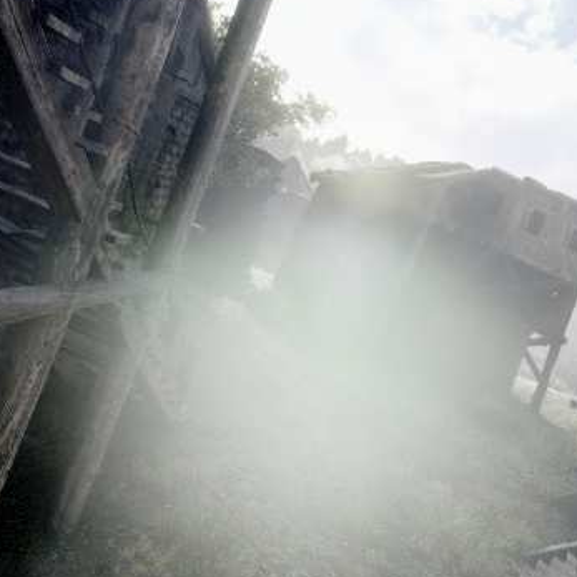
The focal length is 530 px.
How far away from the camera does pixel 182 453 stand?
1126 centimetres

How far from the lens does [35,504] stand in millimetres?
8441

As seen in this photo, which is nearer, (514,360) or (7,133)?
(7,133)

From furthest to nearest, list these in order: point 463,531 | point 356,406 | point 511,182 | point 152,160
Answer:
point 511,182
point 356,406
point 463,531
point 152,160

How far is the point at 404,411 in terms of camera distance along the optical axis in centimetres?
1881

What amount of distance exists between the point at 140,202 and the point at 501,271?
17.7m

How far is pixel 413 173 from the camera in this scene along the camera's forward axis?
23.5 metres

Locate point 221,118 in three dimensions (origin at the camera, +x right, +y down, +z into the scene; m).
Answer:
(-0.88, -2.34, 7.20)

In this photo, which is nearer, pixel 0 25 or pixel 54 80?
pixel 0 25

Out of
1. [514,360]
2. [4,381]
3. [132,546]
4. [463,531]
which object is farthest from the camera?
[514,360]

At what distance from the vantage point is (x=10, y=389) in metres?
5.43

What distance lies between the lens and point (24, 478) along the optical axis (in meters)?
8.46

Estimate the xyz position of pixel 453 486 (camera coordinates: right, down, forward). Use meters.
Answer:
(4.38, 5.08, 14.30)

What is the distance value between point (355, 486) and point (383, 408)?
6553 mm

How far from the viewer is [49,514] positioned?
322 inches

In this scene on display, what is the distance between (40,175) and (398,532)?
9.76 metres

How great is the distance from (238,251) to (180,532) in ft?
84.3

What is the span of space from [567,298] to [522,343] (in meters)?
3.30

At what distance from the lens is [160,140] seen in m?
10.3

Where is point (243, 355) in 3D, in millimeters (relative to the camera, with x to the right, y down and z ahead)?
(-1215, 1855, 16557)

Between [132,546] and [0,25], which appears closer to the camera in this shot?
[0,25]

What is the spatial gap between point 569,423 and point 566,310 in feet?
19.1

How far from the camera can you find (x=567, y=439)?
22.4 m
